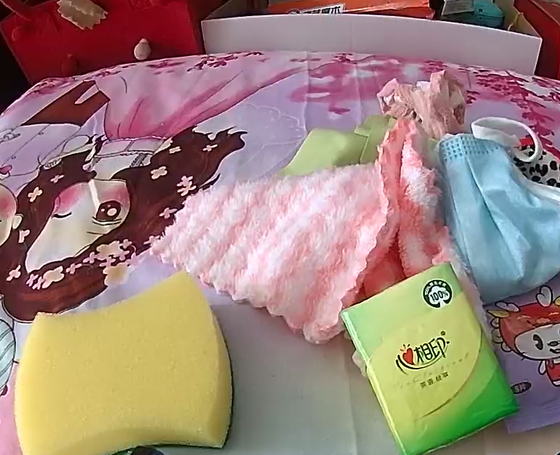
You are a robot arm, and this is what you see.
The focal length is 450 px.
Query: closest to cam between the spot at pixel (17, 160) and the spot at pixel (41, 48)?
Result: Closer: the spot at pixel (17, 160)
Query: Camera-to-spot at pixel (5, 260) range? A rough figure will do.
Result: Roughly 28 cm from the viewpoint.
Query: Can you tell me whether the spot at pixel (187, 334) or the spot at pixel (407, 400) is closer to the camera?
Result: The spot at pixel (407, 400) is nearer.
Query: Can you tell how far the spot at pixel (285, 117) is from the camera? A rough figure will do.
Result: About 36 cm.
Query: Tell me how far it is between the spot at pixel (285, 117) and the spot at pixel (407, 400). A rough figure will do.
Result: Estimated: 27 cm.
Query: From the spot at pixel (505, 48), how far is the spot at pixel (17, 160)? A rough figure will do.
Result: They're about 52 cm apart.
